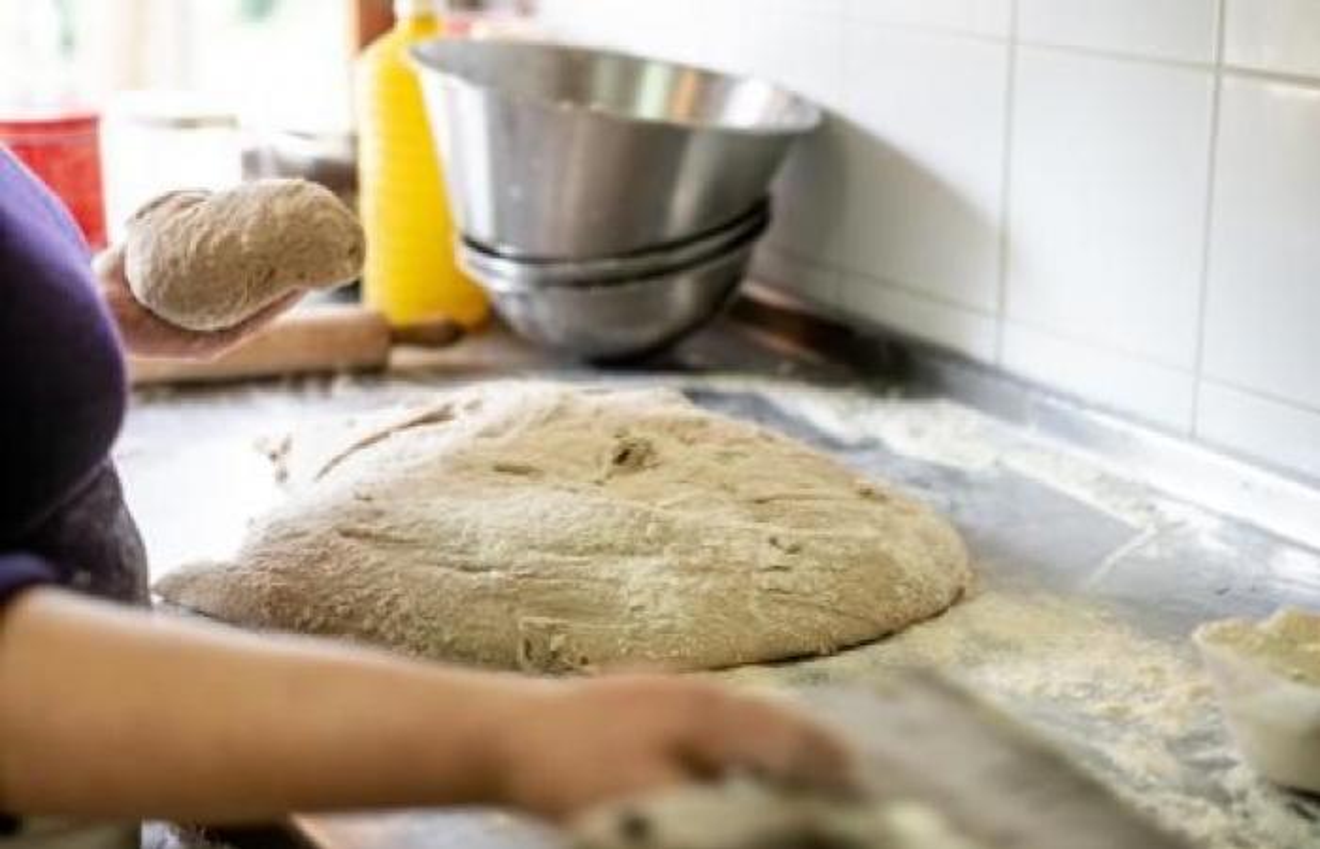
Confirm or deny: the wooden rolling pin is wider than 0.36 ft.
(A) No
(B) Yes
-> (A) No
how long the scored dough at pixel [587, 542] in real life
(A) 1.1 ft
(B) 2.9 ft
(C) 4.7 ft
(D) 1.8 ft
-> (D) 1.8 ft
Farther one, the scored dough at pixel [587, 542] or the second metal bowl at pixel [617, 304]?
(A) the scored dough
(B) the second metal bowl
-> (B) the second metal bowl
